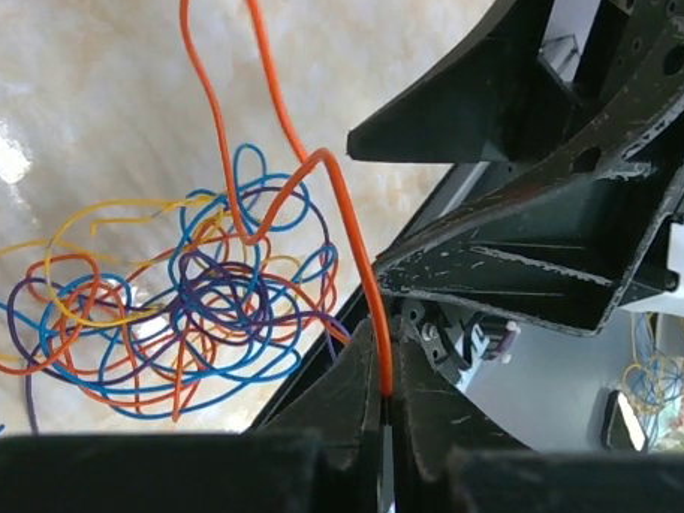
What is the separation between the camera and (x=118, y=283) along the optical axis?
268 millimetres

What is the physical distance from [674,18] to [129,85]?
0.728ft

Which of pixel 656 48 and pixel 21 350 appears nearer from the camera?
pixel 656 48

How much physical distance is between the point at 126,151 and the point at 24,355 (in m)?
0.096

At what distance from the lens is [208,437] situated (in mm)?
35

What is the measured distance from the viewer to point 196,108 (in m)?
0.296

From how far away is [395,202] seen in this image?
1.343ft

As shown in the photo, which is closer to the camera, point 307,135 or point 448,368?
point 307,135

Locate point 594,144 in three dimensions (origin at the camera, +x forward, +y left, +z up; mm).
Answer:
(160, -71, 32)

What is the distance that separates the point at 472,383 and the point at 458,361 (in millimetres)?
60

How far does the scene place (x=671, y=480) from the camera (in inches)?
1.21

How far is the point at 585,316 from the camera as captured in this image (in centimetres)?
19.2

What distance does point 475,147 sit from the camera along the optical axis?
265 mm

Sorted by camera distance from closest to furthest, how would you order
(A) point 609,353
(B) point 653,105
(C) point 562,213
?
(B) point 653,105 → (C) point 562,213 → (A) point 609,353

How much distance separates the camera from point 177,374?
0.281m

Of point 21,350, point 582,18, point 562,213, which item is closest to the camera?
point 562,213

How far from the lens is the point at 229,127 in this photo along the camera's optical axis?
0.310 m

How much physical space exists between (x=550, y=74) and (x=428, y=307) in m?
0.215

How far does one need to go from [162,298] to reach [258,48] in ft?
0.472

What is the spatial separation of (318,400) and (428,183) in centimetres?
35.8

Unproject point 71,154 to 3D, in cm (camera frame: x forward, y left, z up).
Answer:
(25.4, 11.4, 4.3)

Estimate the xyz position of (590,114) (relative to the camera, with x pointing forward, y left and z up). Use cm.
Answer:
(21.2, -9.3, 5.3)

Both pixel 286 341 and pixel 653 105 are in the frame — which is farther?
pixel 286 341
